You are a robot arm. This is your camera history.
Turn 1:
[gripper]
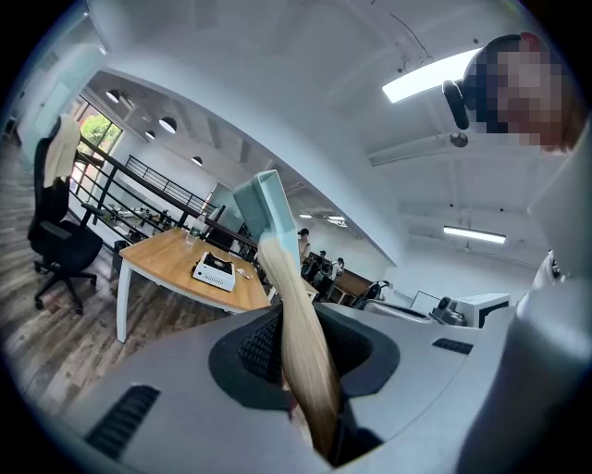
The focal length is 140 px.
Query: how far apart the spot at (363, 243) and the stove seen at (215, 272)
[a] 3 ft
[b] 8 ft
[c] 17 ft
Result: c
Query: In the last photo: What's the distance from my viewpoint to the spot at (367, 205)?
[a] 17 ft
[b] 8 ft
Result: b
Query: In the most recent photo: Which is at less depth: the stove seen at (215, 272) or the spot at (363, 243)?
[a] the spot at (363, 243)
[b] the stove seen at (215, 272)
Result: b
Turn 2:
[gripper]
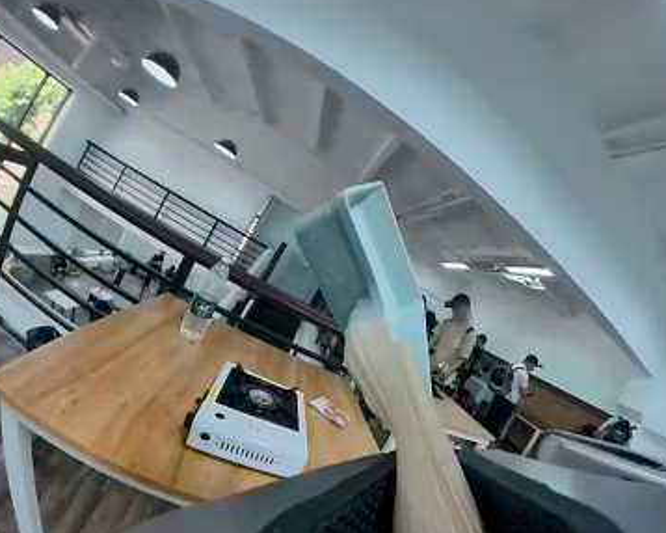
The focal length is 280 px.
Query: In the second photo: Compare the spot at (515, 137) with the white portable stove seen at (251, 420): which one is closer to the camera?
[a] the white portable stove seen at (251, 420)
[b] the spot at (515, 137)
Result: a
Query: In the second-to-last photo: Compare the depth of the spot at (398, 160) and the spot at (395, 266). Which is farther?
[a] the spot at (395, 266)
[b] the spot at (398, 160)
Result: a
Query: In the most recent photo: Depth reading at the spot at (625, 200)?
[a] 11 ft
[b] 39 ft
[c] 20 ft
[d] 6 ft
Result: d
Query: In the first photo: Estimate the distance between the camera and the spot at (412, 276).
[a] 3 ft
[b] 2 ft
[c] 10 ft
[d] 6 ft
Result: c
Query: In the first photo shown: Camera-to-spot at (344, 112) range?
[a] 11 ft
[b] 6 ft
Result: b
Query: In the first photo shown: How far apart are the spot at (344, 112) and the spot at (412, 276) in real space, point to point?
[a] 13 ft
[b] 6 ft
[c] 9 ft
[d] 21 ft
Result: a
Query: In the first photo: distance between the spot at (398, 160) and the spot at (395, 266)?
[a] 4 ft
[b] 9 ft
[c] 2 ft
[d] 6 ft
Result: b
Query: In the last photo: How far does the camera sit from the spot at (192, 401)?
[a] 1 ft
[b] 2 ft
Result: b
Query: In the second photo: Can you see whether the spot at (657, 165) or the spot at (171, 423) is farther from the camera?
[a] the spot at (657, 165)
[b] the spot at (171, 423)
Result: a
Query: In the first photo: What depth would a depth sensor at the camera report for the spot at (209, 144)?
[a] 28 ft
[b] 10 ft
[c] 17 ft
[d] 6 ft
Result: c
